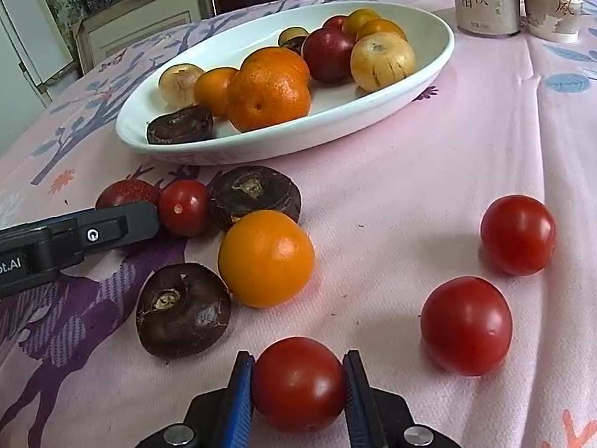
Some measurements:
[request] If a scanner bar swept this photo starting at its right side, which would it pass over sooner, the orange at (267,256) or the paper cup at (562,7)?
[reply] the paper cup
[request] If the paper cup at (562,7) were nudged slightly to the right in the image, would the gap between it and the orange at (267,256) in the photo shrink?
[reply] no
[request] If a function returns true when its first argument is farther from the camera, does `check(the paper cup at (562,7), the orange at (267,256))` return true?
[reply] yes
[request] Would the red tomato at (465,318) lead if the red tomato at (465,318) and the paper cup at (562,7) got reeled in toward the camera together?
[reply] yes
